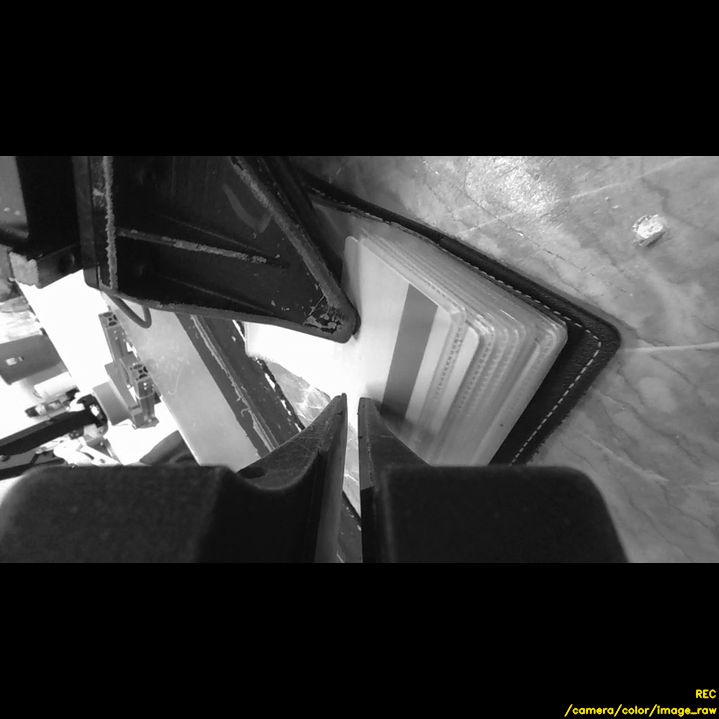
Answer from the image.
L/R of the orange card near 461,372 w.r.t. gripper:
right
